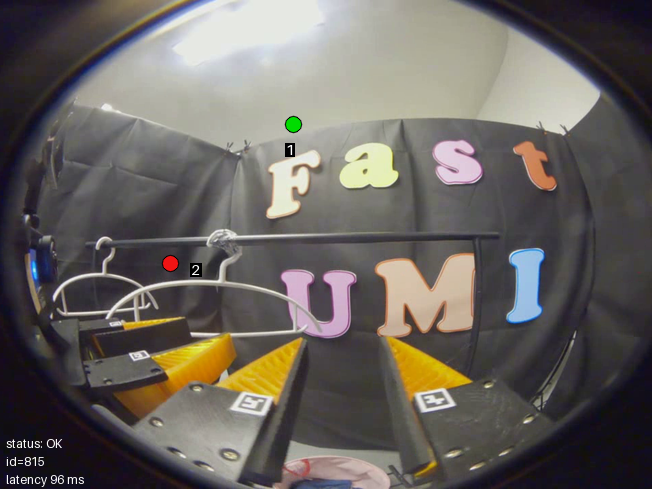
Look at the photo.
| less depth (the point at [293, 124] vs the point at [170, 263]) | The point at [170, 263]. |
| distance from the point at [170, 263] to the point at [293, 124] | 40.3 in. |
